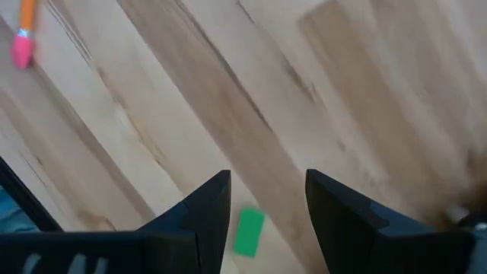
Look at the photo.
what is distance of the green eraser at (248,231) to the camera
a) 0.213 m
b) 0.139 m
a
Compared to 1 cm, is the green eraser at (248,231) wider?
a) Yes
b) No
a
